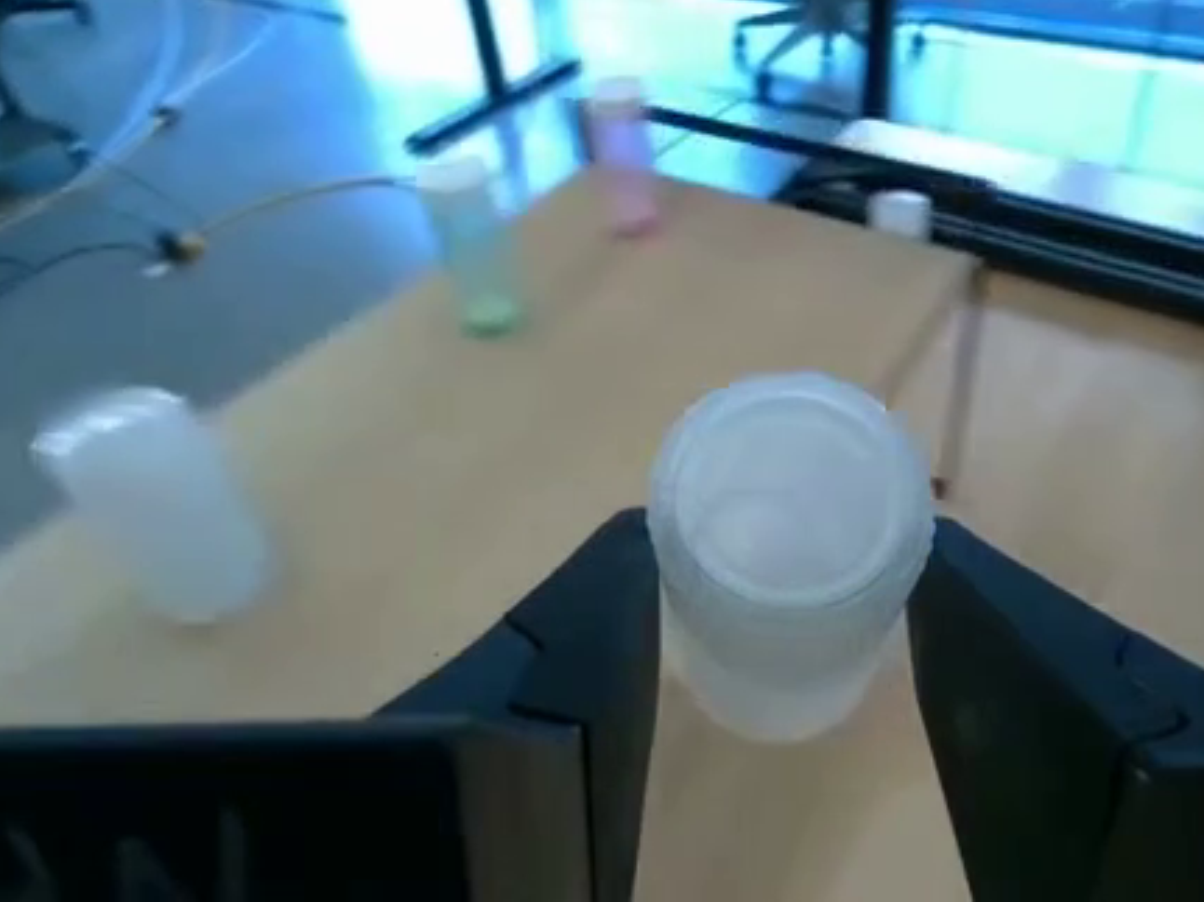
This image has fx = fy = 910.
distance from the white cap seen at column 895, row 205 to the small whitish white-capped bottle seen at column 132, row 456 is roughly 45 centimetres
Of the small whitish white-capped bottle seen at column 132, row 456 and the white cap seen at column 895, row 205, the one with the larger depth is the white cap.
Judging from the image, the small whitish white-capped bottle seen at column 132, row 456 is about 7 centimetres long.
